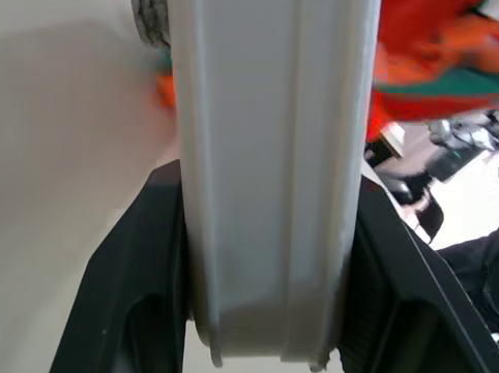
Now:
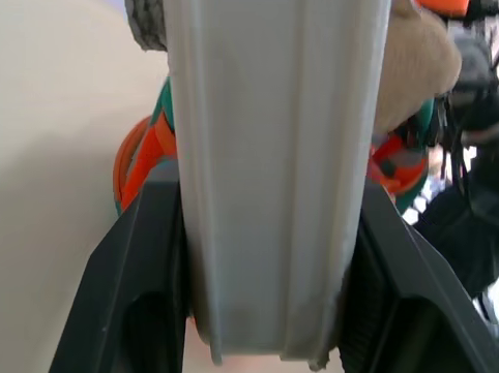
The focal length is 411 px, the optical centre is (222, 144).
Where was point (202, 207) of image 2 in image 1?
moved
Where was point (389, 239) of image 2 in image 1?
on the gripper
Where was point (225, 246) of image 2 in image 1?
moved
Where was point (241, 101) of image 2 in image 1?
moved
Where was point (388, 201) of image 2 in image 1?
on the gripper
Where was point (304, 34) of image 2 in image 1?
moved
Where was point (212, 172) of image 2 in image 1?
moved
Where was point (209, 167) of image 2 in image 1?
moved
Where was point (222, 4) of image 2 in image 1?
moved
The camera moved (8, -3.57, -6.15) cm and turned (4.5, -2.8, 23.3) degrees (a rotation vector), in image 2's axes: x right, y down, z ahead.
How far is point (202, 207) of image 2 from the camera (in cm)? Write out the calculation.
Match in image 1: it moved, so can't triangulate
Depth ≈ 6.2 cm
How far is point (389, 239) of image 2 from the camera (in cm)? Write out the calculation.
Match in image 1: it moves with the camera, so can't triangulate
Depth ≈ 6.2 cm
